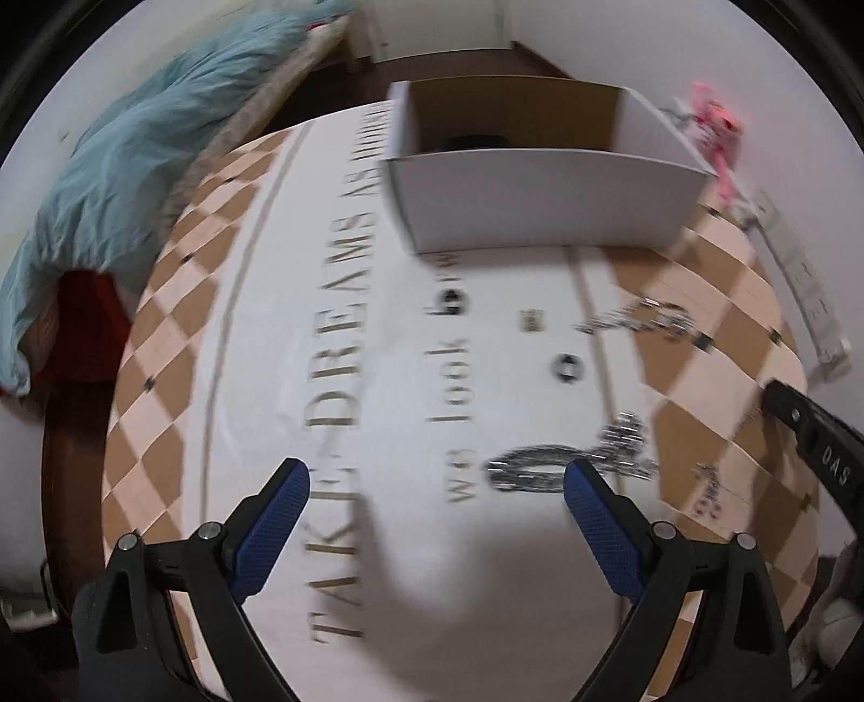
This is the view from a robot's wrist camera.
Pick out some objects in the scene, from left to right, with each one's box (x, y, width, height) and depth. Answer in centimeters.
white cardboard box: [382, 76, 331, 177], 12.9 cm
black ring: [438, 289, 29, 26], 17.9 cm
silver chain bracelet: [484, 412, 174, 80], 13.9 cm
small gold square: [521, 309, 23, 24], 16.9 cm
black ring: [553, 354, 31, 29], 15.7 cm
silver chain bracelet: [573, 296, 121, 43], 15.9 cm

